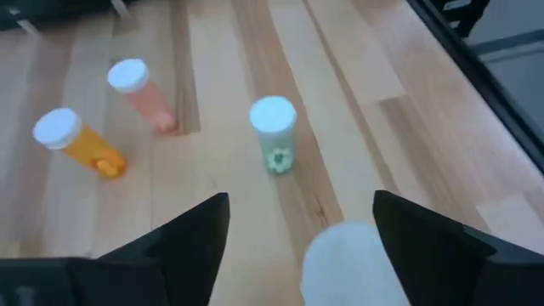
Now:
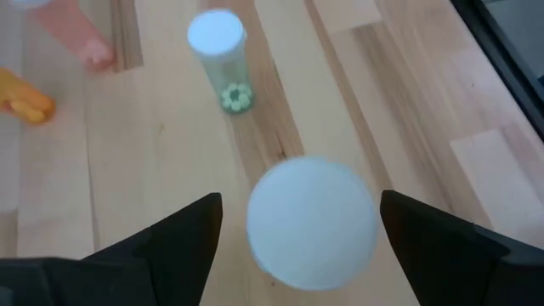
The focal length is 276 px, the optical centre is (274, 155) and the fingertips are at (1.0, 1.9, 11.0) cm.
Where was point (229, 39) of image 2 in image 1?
[283, 120]
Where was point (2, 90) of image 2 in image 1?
[94, 153]
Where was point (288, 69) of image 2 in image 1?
[324, 136]
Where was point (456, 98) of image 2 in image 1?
[479, 164]
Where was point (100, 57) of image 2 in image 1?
[166, 125]
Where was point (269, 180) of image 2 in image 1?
[318, 244]
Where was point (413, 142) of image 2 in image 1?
[441, 205]
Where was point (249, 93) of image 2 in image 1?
[291, 156]
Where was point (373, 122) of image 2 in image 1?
[403, 186]
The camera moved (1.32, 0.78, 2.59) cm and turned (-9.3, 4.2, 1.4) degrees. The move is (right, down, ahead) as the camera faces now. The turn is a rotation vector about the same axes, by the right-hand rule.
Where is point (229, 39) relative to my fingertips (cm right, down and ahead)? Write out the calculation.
Same point in image 1: (283, 120)
Lens distortion: small
Corrected for the turn = (283, 120) rotated by (9.3, -4.2, -1.4) degrees = (261, 73)
Shift in y = 73 - 39 = 34 px
Pixels from centre = 73 - 155 = -82 px
Depth = (focal length × move down - pixels from centre × move ahead) / shift = (276 × 0.78 - (-82) × 2.59) / 34 = (215.28 - (-212.38)) / 34 = 427.66 / 34 = 12.6 cm
Right of the camera = (x - centre x) × depth / focal length = (229 - 274) × 12.6 / 276 = -2.1 cm
Down from the camera = (y - centre y) × depth / focal length = (39 - 155) × 12.6 / 276 = -5.3 cm
Offset = (right, down, depth) - fingertips = (-2.1, -5.3, 12.6) - (1.0, 1.9, 11.0) = (-3.1, -7.2, 1.6) cm
If I closed now, would that point be between the fingertips? no
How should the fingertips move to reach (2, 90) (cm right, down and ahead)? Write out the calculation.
Same point in image 1: (94, 153)
Lens distortion: small
Corrected for the turn = (94, 153) rotated by (9.3, -4.2, -1.4) degrees = (60, 111)
Shift in x = 60 - 2 = 58 px
Pixels from centre = 60 - 274 = -214 px
Depth = (focal length × move right - pixels from centre × move ahead) / shift = (276 × 1.32 - (-214) × 2.59) / 58 = (364.32 - (-554.26)) / 58 = 918.58 / 58 = 15.8 cm
Right of the camera ≈ -15.8 cm
Down from the camera ≈ -3.8 cm
Offset = (right, down, depth) - fingertips = (-15.8, -3.8, 15.8) - (1.0, 1.9, 11.0) = (-16.8, -5.7, 4.8) cm
If I closed now, would that point be between the fingertips? no
